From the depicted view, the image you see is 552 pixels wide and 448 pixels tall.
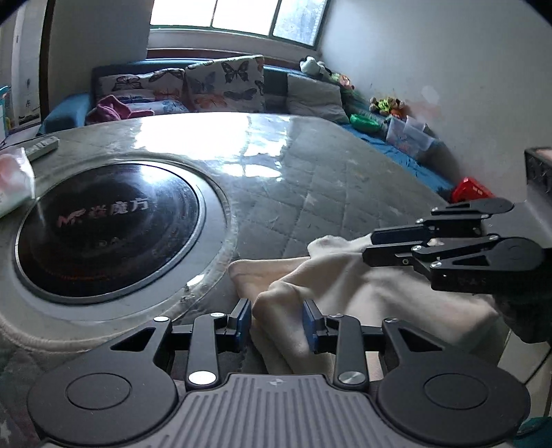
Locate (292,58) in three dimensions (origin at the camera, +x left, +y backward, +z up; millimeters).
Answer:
(-182, -2391, 2126)

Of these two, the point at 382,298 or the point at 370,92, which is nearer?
the point at 382,298

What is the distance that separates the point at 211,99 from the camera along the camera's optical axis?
1525 millimetres

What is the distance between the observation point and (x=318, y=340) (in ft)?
0.329

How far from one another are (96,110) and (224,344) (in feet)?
4.939

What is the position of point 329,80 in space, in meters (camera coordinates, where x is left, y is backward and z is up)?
(-0.509, -2.066, 1.557)

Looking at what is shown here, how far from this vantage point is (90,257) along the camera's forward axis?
0.179 meters

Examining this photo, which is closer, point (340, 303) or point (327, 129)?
point (340, 303)

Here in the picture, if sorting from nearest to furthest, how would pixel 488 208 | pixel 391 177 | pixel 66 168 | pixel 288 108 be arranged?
pixel 488 208
pixel 66 168
pixel 391 177
pixel 288 108

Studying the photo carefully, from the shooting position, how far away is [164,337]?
3.16 inches

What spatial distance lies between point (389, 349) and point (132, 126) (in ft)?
1.715

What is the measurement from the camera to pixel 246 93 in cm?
164.5

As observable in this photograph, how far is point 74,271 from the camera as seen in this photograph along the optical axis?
0.537 feet

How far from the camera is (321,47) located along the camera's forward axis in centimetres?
241.9

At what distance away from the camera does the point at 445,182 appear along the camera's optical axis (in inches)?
62.12

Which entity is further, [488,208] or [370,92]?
[370,92]

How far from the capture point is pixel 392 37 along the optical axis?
1.666 meters

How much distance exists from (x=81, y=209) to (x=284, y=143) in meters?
0.367

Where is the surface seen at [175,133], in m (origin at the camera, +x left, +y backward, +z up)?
(0.182, -0.399, 0.192)

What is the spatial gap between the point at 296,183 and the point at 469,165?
2.002 m

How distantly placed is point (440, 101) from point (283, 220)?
221.7 cm

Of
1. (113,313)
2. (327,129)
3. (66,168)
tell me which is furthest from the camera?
(327,129)

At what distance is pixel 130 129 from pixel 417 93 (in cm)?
232.5
